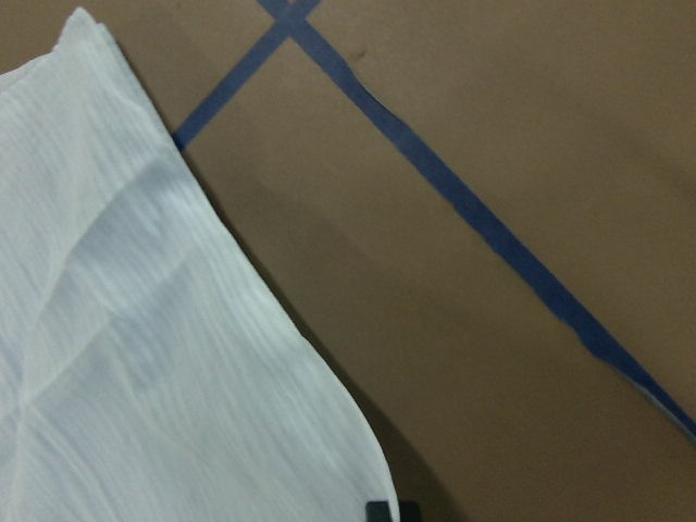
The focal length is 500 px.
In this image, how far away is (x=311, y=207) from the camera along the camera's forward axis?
8.54 inches

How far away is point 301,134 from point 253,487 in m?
0.154

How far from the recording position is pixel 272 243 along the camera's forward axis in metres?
0.221

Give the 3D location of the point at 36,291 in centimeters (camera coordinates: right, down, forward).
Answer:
(-15.9, 1.7, 25.5)

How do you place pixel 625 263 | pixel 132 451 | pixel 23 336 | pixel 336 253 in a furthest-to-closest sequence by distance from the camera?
pixel 23 336 > pixel 132 451 > pixel 336 253 > pixel 625 263

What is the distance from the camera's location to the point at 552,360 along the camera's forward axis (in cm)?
18.6

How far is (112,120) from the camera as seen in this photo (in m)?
0.245

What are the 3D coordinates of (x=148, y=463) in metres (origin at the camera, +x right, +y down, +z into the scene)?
(-0.092, 0.094, 0.231)

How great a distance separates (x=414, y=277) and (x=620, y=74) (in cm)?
10.7

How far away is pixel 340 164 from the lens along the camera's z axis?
0.704 feet

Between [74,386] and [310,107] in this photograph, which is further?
[74,386]

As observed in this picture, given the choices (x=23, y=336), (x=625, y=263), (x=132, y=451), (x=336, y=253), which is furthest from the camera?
(x=23, y=336)

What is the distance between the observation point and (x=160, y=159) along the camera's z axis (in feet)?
0.775

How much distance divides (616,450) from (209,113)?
21.8 centimetres

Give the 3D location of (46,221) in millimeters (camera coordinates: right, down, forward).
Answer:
(-154, -19, 255)

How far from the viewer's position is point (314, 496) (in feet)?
0.667

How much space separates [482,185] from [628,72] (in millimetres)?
65

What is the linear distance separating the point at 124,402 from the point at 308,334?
9.7 centimetres

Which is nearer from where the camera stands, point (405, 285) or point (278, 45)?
point (405, 285)

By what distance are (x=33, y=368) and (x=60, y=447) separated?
42 mm

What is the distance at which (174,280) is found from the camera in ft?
0.761

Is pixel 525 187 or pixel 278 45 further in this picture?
pixel 278 45

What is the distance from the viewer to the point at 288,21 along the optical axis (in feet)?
0.742
